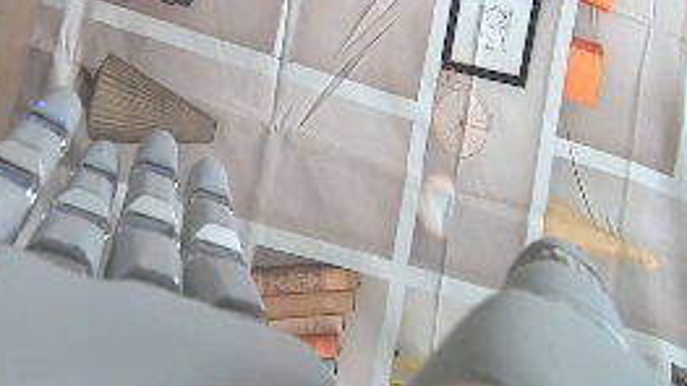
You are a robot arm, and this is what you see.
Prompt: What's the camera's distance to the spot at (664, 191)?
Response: approx. 69.9 cm

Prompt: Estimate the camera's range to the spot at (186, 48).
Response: approx. 52.2 cm

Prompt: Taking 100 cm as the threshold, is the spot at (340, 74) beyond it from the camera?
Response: no

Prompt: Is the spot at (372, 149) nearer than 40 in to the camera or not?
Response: yes

